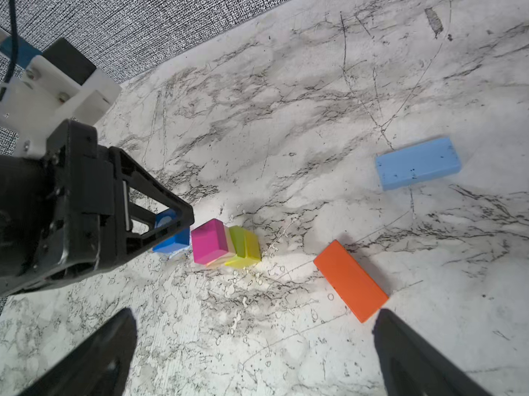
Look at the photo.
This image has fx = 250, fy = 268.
Q: Estimate the magenta cube's real width, not how big it looks in the image. (Unit: centimeters) Reply in plain English.
A: The estimated width of the magenta cube is 3.3 centimetres.
Q: Planning a pinch grasp on the blue slab near [428, 161]: how wide is it in centimeters? Reply in plain English.
A: The blue slab near [428, 161] is approximately 3.1 centimetres in width.
Q: How far does the orange slab near [362, 295] sit from the magenta cube near [211, 246] in centimeters? Reply in plain English.
A: A string stretched from the magenta cube near [211, 246] to the orange slab near [362, 295] would measure 13.3 centimetres.
